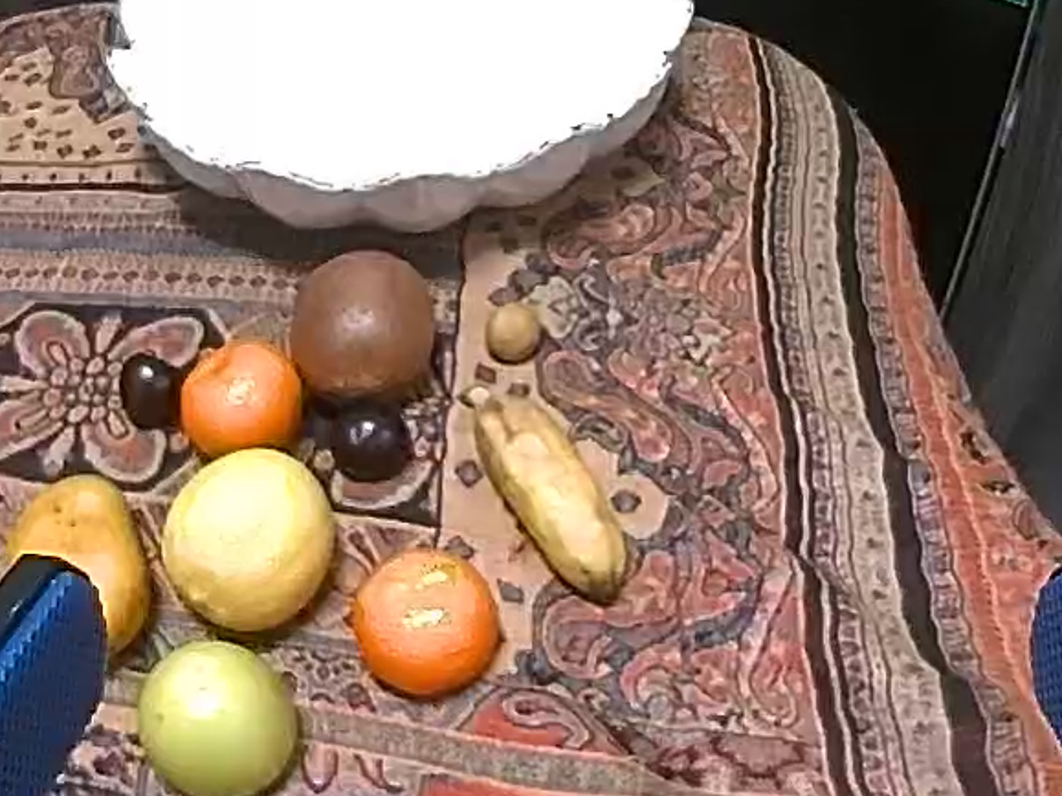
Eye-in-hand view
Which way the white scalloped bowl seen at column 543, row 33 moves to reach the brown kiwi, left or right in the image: left.
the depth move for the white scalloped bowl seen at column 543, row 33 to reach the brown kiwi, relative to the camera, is closer
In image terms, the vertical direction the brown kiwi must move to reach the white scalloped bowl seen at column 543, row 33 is up.
